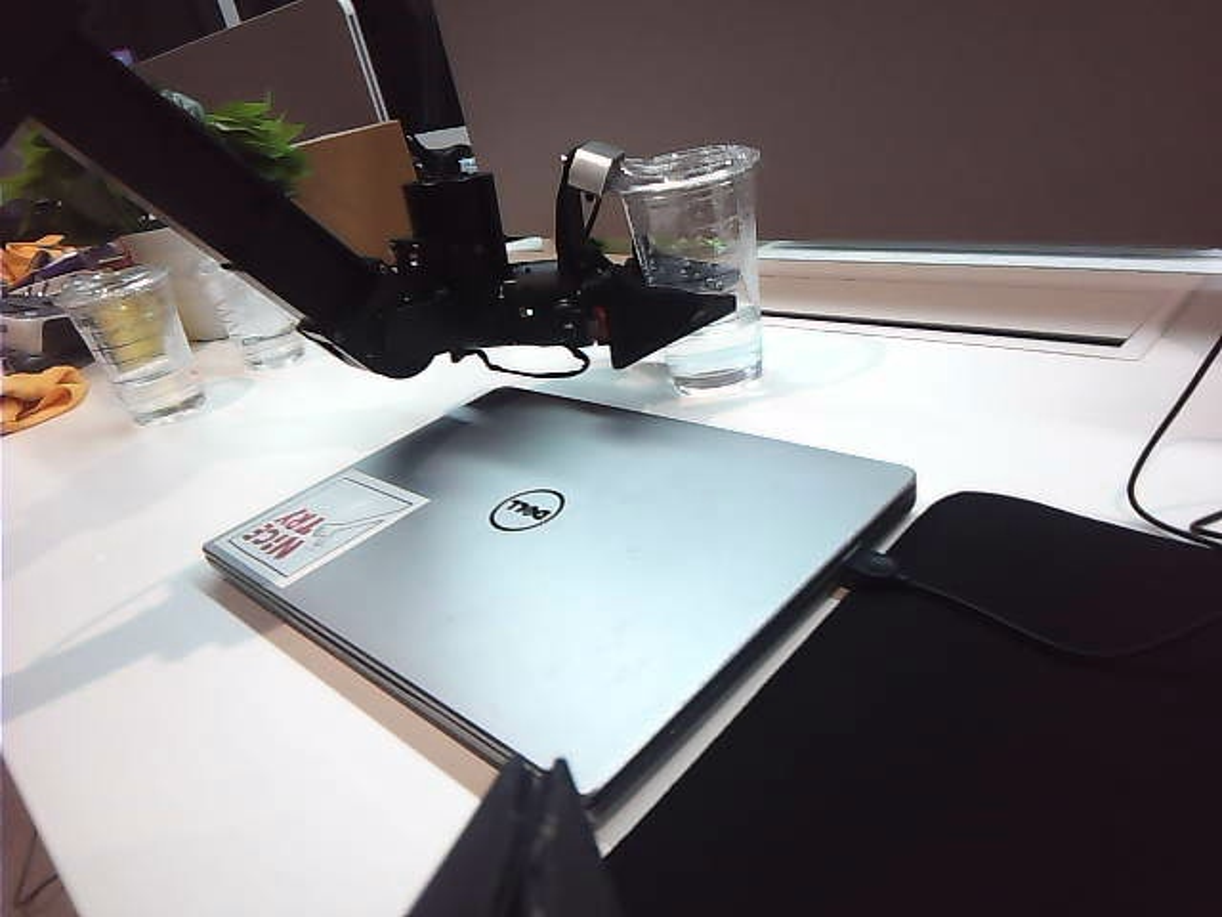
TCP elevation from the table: 6.4 inches
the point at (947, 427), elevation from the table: 0.0 inches
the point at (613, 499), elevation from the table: 0.7 inches
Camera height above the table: 9.3 inches
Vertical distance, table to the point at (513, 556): 0.7 inches
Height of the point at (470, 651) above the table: 0.7 inches
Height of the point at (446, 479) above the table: 0.7 inches
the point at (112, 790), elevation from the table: 0.0 inches
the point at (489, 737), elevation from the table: 0.6 inches
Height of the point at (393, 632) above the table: 0.7 inches
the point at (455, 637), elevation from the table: 0.7 inches
